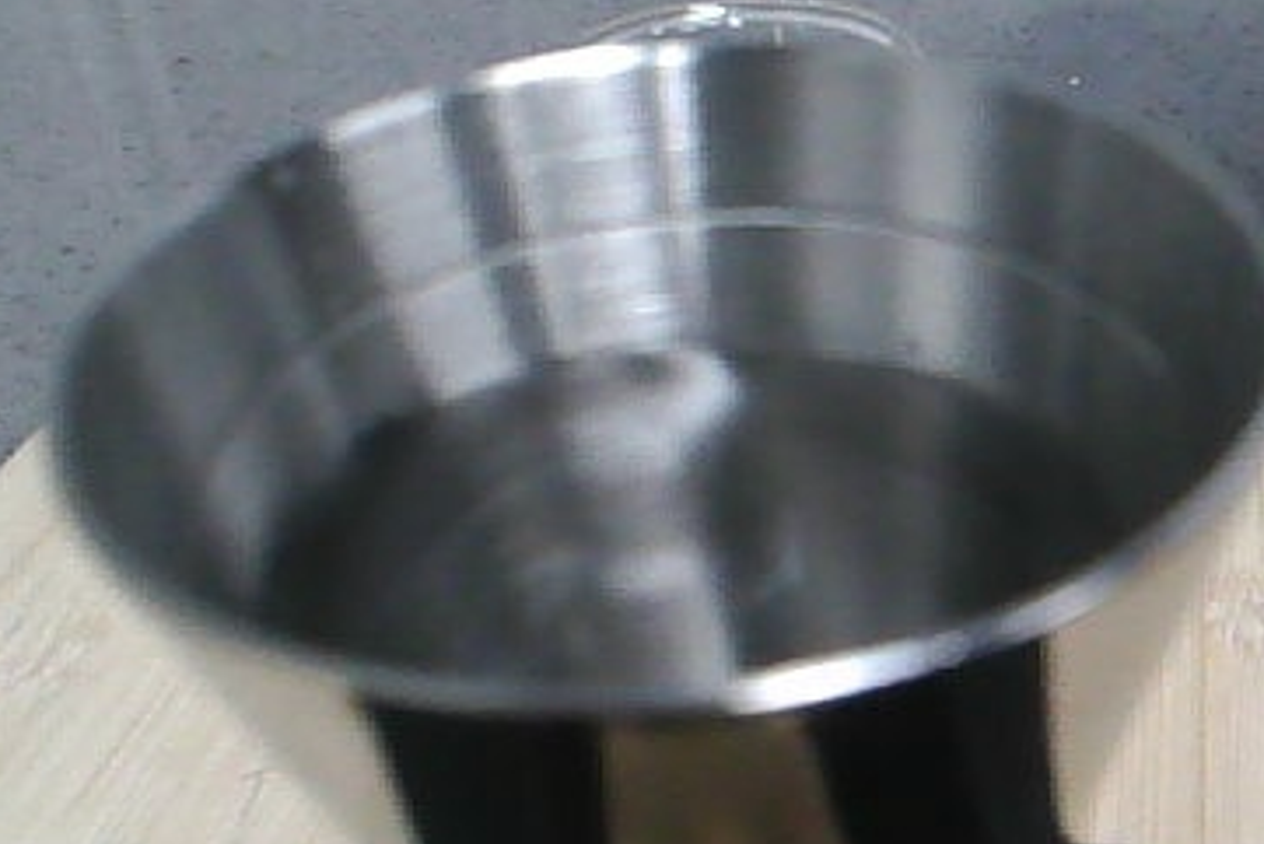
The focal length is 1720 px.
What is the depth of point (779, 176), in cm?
8.9
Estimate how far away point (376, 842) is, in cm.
6.5
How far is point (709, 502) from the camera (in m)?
0.091
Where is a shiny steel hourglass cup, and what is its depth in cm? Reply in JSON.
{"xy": [632, 443], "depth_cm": 9.1}
